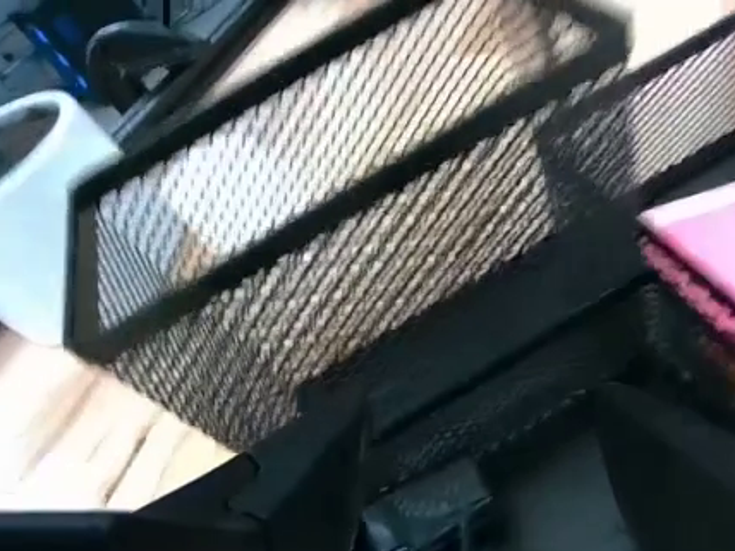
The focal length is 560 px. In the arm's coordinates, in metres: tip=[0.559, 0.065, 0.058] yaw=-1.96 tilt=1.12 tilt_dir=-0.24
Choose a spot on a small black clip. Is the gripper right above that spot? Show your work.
Small black clip: pixel (418, 532)
Where the gripper would land: (532, 505)
Error right in the picture ≈ -0.029 m
Error up in the picture ≈ -0.005 m
Picture right, in the arm's axes = (cos(yaw), sin(yaw)) = (cos(-1.96), sin(-1.96)) = (-0.379, -0.925)
Picture up, in the arm's axes = (-sin(yaw), cos(yaw)) = (0.925, -0.379)
Move = error right · picture right + error up · picture up = -0.029 · (-0.379, -0.925) + (-0.005) · (0.925, -0.379) = (0.006, 0.029) m
Goal = tip + move = (0.559, 0.065) + (0.006, 0.029) = (0.565, 0.094) m
Length of the move = √(0.006² + 0.029²) = 0.030 m
Lined up (within 0.02 m)? 0.030 ≥ 0.02, so no
